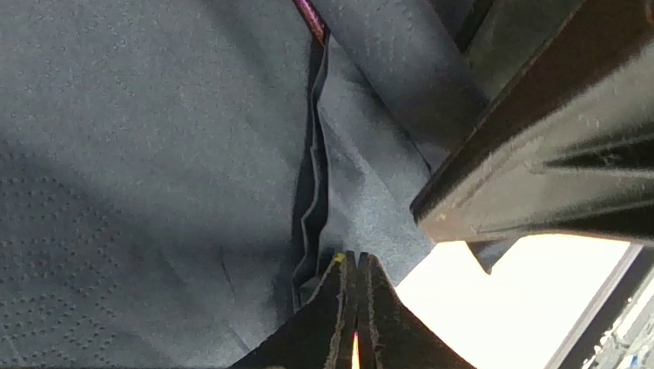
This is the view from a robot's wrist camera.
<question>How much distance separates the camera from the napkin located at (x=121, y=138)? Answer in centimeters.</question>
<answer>10.9 cm</answer>
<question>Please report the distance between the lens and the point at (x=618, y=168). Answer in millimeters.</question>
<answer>88 mm</answer>
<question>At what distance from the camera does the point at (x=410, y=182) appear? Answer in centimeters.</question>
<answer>15.1 cm</answer>
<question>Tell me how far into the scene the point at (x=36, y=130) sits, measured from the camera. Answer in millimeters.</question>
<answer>101 mm</answer>
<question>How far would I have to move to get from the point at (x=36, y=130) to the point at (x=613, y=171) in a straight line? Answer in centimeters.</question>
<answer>9.8 cm</answer>
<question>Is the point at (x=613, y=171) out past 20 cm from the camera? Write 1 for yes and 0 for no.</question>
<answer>0</answer>
